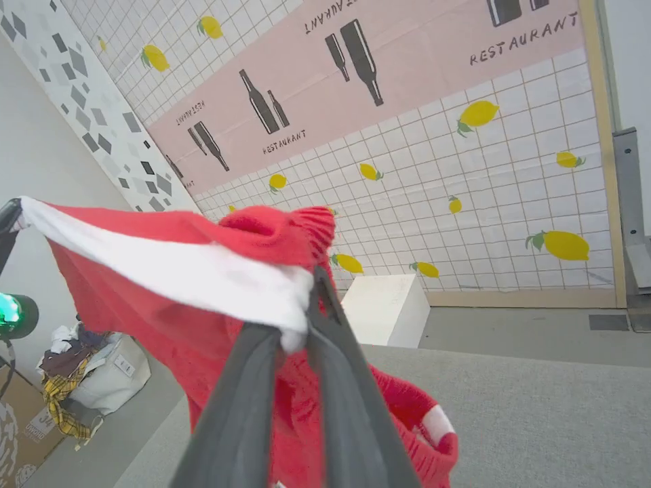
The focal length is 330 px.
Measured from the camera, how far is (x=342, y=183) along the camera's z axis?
983 mm

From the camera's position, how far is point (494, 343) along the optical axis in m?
0.914

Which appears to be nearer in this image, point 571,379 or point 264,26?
point 571,379

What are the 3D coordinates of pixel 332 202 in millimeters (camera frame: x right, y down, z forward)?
(20, -126, 1027)

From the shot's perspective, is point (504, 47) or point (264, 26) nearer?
point (504, 47)

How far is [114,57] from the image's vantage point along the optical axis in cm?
107.7

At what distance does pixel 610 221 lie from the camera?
0.739m

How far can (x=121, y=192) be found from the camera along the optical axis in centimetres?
160.0

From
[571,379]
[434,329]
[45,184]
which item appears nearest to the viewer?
[571,379]

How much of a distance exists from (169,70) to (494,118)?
93.5 centimetres

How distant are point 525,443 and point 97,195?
184.1 centimetres

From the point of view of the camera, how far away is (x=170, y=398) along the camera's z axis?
136.9 centimetres

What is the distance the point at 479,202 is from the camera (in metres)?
0.841

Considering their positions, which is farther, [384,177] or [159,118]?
[159,118]

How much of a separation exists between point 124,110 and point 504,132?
4.201 feet

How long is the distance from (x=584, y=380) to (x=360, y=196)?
668 mm

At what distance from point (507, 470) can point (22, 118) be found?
1.975 m

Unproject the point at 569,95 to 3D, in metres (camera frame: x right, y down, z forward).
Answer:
(0.440, -0.268, 0.644)

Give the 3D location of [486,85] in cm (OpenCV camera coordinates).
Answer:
(31.4, -31.1, 69.1)

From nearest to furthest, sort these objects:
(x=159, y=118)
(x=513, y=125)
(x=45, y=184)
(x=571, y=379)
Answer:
1. (x=571, y=379)
2. (x=513, y=125)
3. (x=159, y=118)
4. (x=45, y=184)

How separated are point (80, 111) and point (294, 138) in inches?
43.89

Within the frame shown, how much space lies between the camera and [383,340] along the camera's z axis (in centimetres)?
88.8

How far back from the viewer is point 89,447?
4.420 feet
